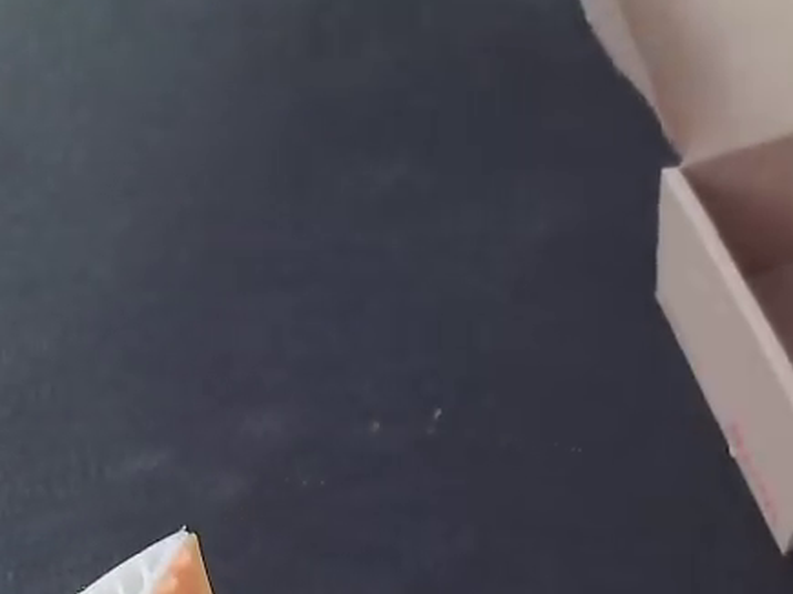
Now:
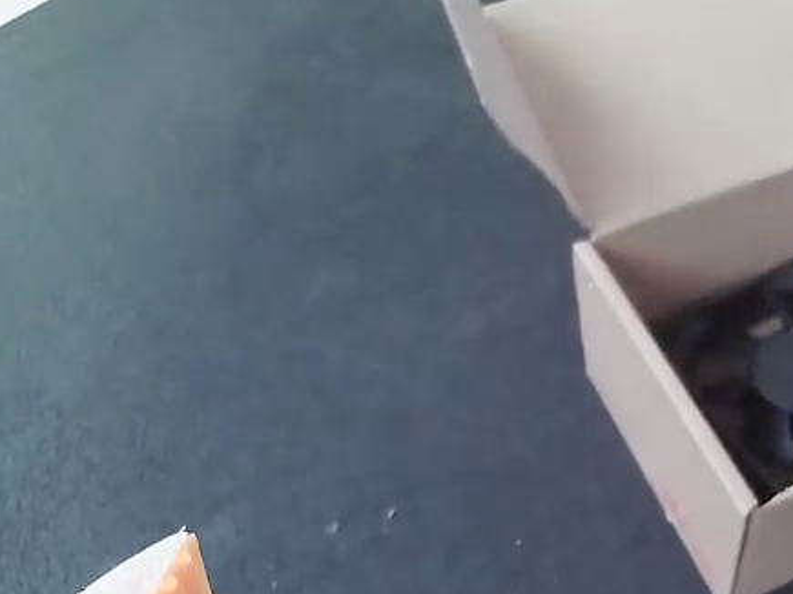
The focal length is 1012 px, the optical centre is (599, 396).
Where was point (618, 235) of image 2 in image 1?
[709, 164]
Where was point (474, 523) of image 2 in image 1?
[531, 440]
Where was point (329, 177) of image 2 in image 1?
[396, 71]
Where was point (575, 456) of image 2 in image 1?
[638, 378]
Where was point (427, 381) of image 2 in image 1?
[489, 288]
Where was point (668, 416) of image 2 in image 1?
[749, 350]
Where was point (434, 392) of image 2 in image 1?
[496, 300]
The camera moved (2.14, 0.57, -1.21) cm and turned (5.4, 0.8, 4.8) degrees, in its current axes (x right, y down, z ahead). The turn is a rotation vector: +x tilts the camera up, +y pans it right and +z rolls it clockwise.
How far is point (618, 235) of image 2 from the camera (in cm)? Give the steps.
Same point in image 1: (709, 164)
Lens distortion: too large to triangulate
Estimated depth: about 36.7 cm
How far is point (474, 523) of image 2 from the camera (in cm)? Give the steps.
Same point in image 1: (531, 440)
Lens distortion: small
With the camera's turn undone = (531, 440) rotated by (-5.4, -0.8, -4.8) degrees = (524, 542)
Parallax in x = 524 - 474 = 50 px
Pixels from centre = 524 - 599 = -75 px
Depth = (focal length * move right - pixels from centre * move ahead) / parallax = (1012 * 2.14 - (-75) * (-1.21)) / 50 = (2165.68 - 90.75) / 50 = 2074.93 / 50 = 41.5 cm
